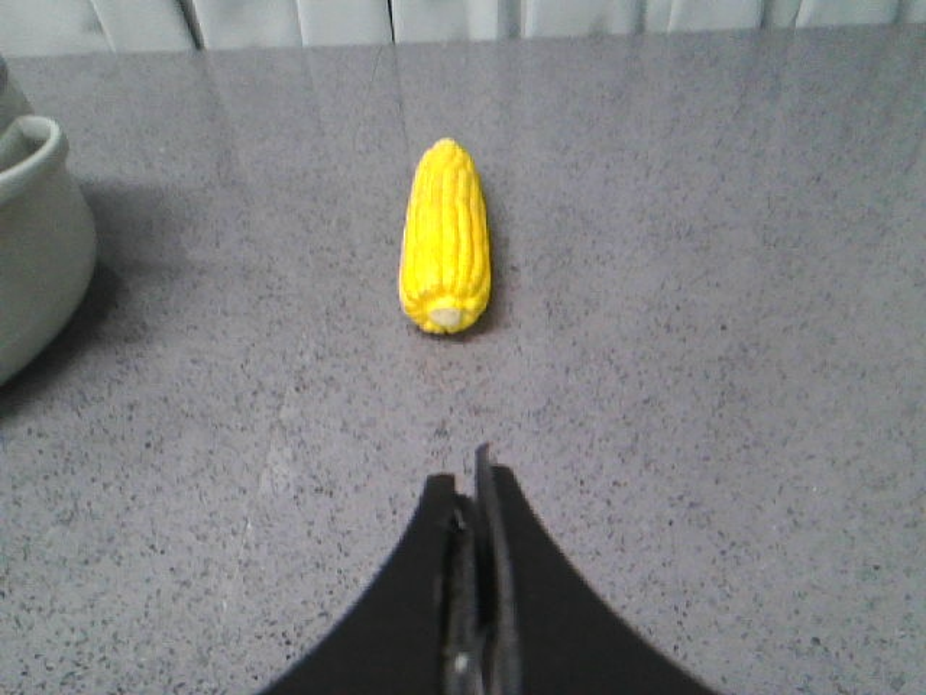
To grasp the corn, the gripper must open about 4.8 centimeters.
